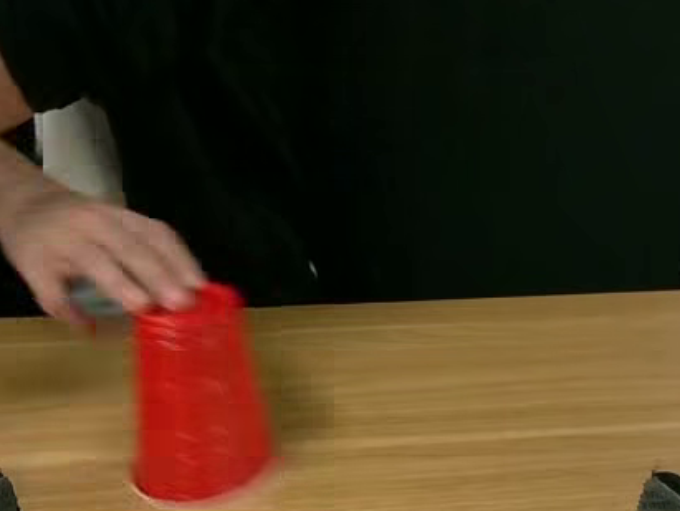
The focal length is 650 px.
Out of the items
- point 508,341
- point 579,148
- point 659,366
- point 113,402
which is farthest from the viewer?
point 579,148

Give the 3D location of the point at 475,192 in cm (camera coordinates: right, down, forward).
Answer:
(18.1, -8.4, 86.9)

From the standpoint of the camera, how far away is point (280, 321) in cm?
61.5

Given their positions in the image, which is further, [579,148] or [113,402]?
[579,148]

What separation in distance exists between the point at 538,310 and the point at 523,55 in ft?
1.193

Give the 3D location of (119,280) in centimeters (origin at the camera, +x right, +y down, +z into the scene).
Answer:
(-13.8, 1.6, 40.0)

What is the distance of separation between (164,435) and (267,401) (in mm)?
121

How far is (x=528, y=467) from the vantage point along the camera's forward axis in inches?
15.98

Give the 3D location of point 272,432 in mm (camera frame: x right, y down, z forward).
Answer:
(-48, 124, 446)

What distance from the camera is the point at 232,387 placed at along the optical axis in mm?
380

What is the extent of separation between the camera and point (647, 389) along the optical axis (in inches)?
19.28

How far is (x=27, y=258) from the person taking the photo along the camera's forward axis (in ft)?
1.430

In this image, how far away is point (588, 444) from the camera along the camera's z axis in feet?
1.403

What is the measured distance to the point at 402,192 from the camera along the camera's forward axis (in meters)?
0.848

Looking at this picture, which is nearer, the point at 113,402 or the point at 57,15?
the point at 57,15

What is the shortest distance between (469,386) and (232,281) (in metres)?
0.307

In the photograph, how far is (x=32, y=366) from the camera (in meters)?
0.540

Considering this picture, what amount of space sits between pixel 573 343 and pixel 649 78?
1.542ft

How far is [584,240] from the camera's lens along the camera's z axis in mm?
917

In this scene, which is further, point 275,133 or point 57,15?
point 275,133

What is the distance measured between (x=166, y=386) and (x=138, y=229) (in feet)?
0.372

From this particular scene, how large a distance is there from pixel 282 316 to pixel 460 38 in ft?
1.386

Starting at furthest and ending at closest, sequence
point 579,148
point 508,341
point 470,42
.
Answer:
point 579,148 → point 470,42 → point 508,341
